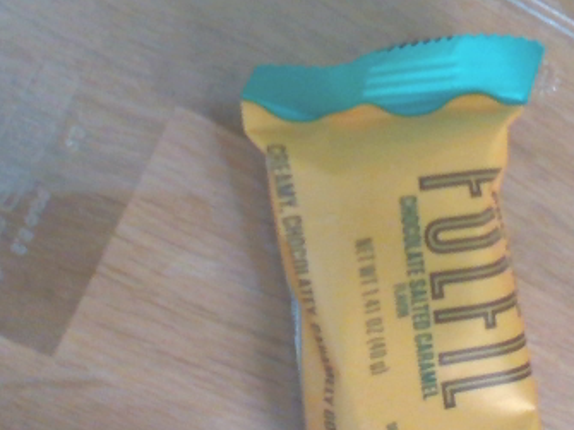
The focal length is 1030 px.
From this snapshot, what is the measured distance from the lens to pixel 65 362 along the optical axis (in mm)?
191

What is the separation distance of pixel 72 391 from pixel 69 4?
71 millimetres

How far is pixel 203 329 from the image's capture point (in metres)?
0.198

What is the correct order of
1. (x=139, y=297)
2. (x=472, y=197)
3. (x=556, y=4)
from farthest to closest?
(x=556, y=4) → (x=139, y=297) → (x=472, y=197)

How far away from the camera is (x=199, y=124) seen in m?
0.198

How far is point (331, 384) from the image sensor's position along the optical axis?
185 millimetres

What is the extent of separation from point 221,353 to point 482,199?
60mm

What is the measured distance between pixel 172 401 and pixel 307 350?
29 millimetres

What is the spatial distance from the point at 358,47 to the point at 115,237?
6.1 cm

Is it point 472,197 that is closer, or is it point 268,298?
point 472,197

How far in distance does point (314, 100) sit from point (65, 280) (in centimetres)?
5.8

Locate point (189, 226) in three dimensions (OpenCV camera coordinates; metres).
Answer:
(-0.019, 0.002, 0.197)

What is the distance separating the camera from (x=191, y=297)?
198 millimetres

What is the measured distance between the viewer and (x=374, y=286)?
17.8 centimetres

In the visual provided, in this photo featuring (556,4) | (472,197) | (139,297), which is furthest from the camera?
(556,4)

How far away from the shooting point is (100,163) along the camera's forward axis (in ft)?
0.631

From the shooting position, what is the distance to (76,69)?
0.191 meters

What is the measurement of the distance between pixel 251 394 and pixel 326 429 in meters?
0.019

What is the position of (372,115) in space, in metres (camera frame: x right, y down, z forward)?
(0.014, -0.016, 0.171)

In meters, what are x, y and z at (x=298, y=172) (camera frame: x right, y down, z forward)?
(0.002, -0.007, 0.176)

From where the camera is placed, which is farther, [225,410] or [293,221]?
[225,410]

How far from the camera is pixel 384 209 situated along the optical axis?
17.4cm
